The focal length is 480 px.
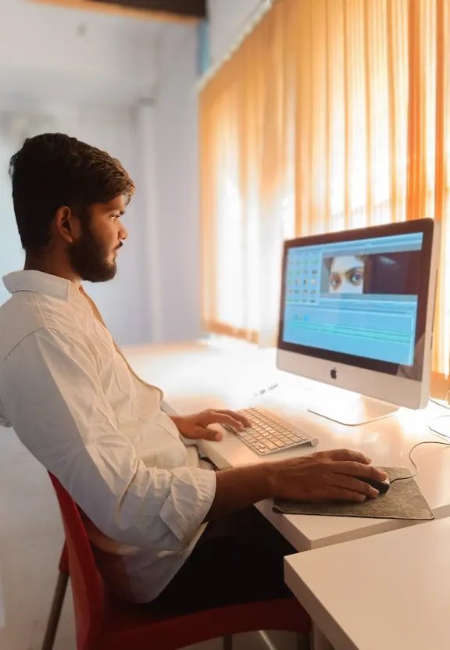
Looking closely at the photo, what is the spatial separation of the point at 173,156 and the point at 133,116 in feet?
3.51

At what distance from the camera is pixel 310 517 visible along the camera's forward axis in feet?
2.35

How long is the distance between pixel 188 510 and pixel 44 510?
1809 millimetres

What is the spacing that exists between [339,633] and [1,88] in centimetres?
463

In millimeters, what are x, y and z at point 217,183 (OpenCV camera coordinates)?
(-45, -865, 2918)

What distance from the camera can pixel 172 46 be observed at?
349 centimetres

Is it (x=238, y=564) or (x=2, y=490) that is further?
(x=2, y=490)

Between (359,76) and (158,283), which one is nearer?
(359,76)

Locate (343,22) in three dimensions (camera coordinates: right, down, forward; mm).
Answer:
(403, -1030, 1628)

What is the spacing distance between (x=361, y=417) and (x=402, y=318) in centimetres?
28

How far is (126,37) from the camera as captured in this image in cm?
375

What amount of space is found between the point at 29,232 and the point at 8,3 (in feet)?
10.8

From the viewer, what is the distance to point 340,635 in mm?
493

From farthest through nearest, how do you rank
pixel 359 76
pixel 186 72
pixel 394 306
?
1. pixel 186 72
2. pixel 359 76
3. pixel 394 306

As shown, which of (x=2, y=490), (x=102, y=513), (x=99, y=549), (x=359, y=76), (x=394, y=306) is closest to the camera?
(x=102, y=513)

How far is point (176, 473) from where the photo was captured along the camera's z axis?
2.62 ft

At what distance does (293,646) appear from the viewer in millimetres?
1370

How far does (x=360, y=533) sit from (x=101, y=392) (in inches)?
17.8

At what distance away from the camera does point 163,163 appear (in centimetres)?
408

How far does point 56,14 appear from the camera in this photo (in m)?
3.42

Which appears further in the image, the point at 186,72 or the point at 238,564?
the point at 186,72

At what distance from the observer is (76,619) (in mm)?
929

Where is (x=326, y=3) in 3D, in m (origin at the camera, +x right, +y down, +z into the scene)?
(0.36, -1.15, 1.71)
